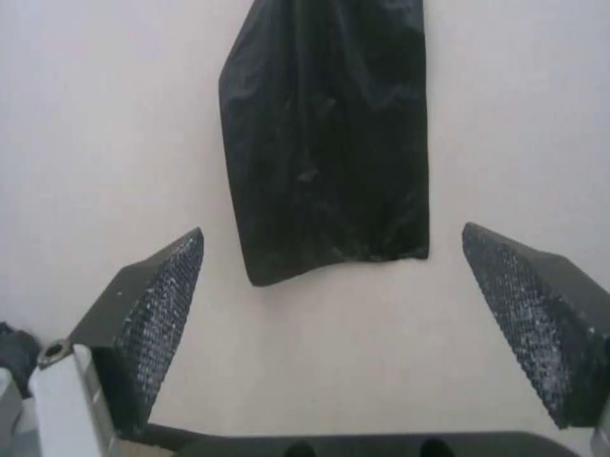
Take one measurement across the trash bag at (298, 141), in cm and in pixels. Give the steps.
Physical size ≈ 27.7 cm
Endpoints: (224, 143), (426, 139)
Size in the image = √((426 − 224)² + (143 − 139)²) = 202 px
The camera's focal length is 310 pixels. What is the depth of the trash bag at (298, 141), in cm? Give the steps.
Depth = focal length × physical size / size in the image = 310 × 27.7 / 202 = 42.5 cm
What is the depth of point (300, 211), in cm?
47.0
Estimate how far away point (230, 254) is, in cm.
56.5
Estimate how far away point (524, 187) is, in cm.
41.5
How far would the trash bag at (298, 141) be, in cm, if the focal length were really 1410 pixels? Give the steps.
Depth = focal length × physical size / size in the image = 1410 × 27.7 / 202 = 193.4 cm
